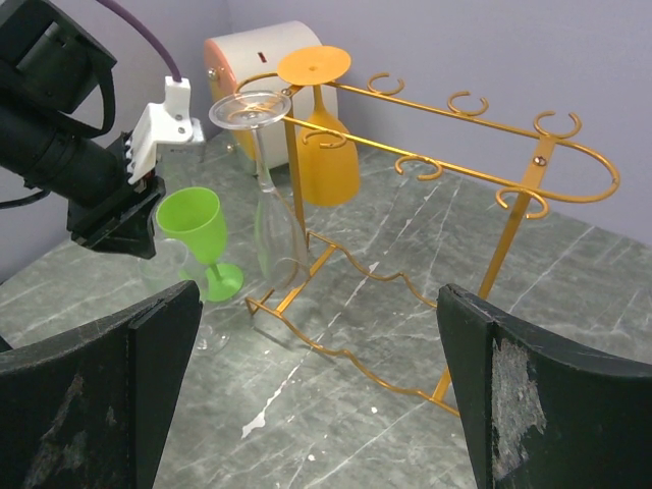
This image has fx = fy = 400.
depth to the spot at pixel (275, 57) (inches): 25.3
the spot at pixel (492, 57) observed depth (inches): 24.1
viewer distance to the spot at pixel (582, 130) (inches): 23.8
depth at the spot at pixel (268, 107) (inches): 13.1
